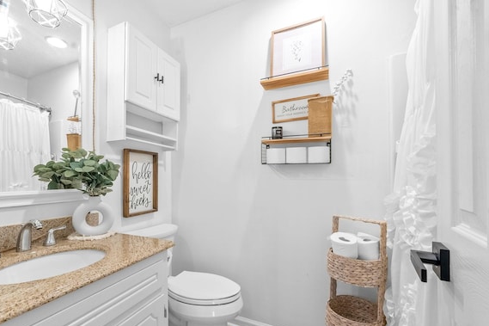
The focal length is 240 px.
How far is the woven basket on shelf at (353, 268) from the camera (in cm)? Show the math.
Edge pixels: (326, 263), (386, 276)
Real size ~ 31.3 cm
Size in pixels = sqrt((386 - 326)**2 + (276 - 263)**2) = 61 px
Distance from the camera = focal length * real size / size in pixels = 240 * 31.3 / 61 = 123.1 cm
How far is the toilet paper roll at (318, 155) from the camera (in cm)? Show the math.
Edge pixels: (307, 155), (330, 155)
Real size ~ 14.7 cm
Size in pixels = 330 - 307 = 23 px
Distance from the camera = focal length * real size / size in pixels = 240 * 14.7 / 23 = 153.4 cm
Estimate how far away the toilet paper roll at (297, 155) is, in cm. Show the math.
Edge pixels: (285, 155), (306, 155)
Real size ~ 14.1 cm
Size in pixels = 306 - 285 = 21 px
Distance from the camera = focal length * real size / size in pixels = 240 * 14.1 / 21 = 161.1 cm
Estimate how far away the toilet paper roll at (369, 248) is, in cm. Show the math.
Edge pixels: (367, 233), (367, 260)
Real size ~ 14.2 cm
Size in pixels = 260 - 233 = 27 px
Distance from the camera = focal length * real size / size in pixels = 240 * 14.2 / 27 = 126.2 cm
